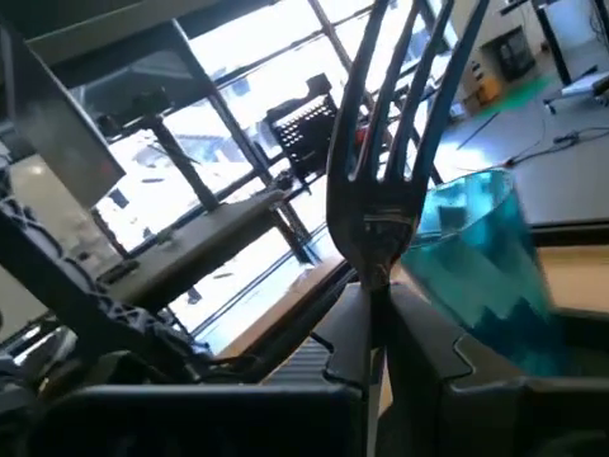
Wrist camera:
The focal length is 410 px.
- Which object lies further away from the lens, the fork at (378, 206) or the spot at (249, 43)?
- In this photo, of the fork at (378, 206) and the spot at (249, 43), the more distant one is the spot at (249, 43).
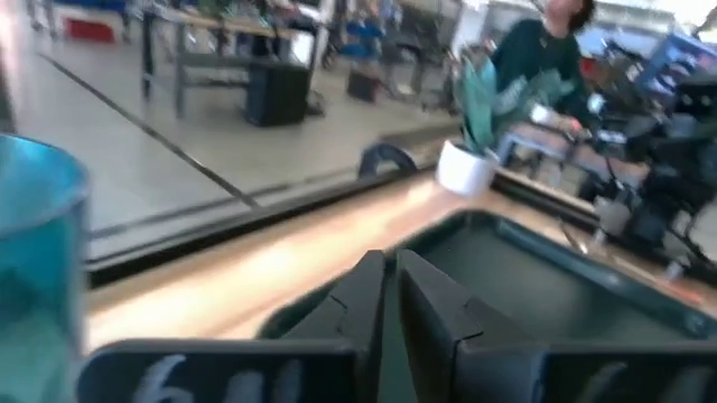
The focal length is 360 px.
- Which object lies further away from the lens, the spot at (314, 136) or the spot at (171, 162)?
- In this photo, of the spot at (314, 136) and the spot at (171, 162), the more distant one is the spot at (314, 136).
